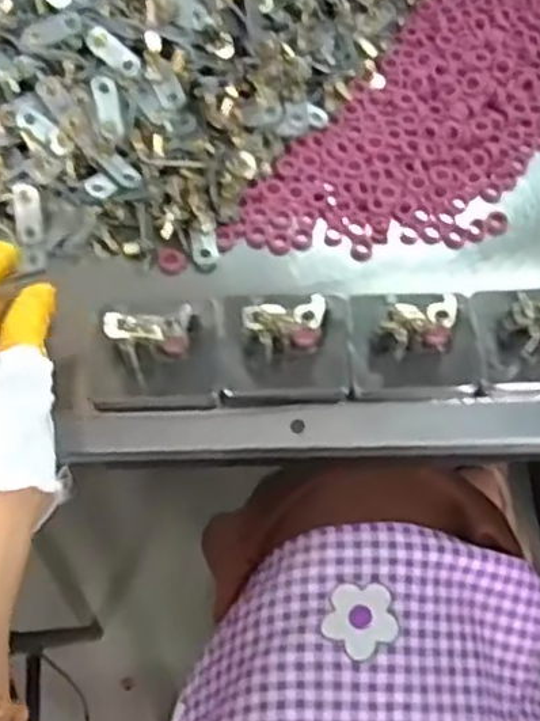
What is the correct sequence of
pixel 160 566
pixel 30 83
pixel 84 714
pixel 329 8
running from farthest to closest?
pixel 160 566, pixel 84 714, pixel 329 8, pixel 30 83

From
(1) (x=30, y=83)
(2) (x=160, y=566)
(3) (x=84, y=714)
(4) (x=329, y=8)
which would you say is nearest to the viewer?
(1) (x=30, y=83)

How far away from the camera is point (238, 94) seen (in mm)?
483

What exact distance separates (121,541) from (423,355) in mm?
879

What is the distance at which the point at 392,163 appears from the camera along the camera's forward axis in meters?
0.49

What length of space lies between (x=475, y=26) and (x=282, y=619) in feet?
1.23

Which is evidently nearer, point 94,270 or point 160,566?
point 94,270

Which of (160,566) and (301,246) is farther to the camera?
(160,566)

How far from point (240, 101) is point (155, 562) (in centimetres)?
87.1

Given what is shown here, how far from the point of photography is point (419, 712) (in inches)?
17.00

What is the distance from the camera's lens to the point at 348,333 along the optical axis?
0.43 m

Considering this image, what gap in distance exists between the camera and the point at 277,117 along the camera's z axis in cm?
48.0

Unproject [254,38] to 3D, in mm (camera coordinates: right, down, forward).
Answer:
(-9, -180, 478)

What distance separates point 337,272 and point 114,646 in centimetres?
80.6

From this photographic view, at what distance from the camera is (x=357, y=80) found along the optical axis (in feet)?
1.69

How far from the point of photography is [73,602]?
1162 millimetres

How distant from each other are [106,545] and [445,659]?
0.83 metres

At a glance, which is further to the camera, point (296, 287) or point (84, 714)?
point (84, 714)

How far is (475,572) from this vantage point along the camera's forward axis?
47.2 cm

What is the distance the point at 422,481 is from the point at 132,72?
27.4cm

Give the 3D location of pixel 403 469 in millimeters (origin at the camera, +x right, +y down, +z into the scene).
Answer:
(75, 60, 479)

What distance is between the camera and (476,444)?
0.45m

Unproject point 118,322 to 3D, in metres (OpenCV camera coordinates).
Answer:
(-0.071, -0.018, 0.403)
